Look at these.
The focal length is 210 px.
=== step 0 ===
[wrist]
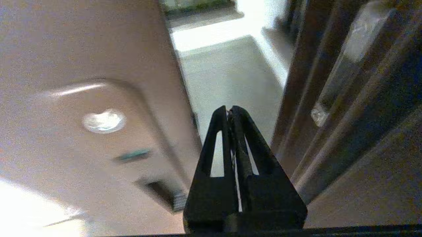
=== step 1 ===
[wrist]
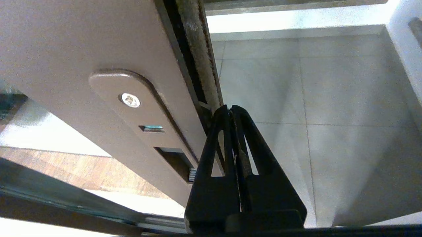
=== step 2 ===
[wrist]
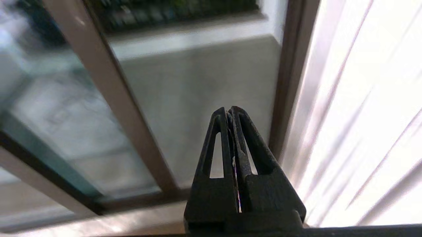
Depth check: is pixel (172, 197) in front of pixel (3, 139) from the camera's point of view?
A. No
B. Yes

A. No

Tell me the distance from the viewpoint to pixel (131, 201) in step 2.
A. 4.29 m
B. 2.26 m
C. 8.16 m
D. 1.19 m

D. 1.19 m

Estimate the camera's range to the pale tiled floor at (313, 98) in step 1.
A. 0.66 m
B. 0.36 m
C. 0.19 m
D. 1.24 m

D. 1.24 m

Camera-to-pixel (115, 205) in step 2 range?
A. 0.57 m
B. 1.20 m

B. 1.20 m

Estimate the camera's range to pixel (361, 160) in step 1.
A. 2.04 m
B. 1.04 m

B. 1.04 m

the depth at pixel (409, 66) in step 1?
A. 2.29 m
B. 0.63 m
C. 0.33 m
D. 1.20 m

D. 1.20 m

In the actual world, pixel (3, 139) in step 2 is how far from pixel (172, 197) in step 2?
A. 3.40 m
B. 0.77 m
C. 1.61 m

B. 0.77 m

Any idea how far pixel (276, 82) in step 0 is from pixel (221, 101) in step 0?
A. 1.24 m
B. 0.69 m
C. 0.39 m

C. 0.39 m

